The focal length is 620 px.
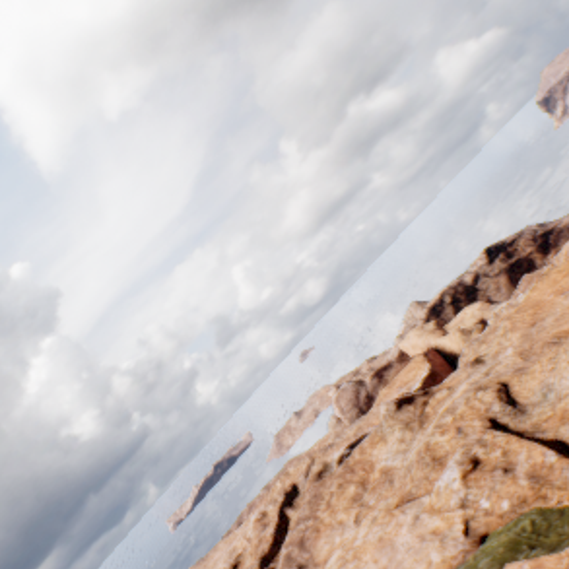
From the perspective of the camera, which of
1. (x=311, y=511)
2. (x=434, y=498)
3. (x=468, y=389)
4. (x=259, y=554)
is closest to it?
(x=434, y=498)

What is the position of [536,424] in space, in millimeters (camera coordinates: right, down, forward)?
(14247, 8385, 40184)

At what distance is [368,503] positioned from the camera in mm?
52823

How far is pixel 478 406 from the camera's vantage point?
44.4 metres

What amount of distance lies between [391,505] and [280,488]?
35.0 m

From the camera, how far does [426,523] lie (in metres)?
38.7

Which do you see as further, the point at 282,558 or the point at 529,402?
the point at 282,558

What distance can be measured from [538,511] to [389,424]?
29.5 m

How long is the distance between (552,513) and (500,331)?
26.1 meters

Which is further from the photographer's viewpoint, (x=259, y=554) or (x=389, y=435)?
(x=259, y=554)

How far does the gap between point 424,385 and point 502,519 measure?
140 feet

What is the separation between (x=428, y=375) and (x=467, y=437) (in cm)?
3687

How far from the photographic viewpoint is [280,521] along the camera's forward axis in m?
72.1

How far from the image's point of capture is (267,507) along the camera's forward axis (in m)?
77.5

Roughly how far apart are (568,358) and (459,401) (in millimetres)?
8887

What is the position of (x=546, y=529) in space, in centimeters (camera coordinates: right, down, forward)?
(1124, 1104, 3045)

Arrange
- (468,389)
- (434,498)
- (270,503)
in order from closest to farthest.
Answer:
(434,498)
(468,389)
(270,503)

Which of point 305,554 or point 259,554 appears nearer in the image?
point 305,554

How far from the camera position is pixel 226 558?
75.7 metres

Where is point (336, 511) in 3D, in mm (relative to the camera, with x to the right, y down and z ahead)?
(3981, 19787, 55183)

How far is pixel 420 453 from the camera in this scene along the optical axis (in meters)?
45.1

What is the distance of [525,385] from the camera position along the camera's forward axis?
43073 mm

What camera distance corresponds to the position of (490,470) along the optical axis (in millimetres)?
37638
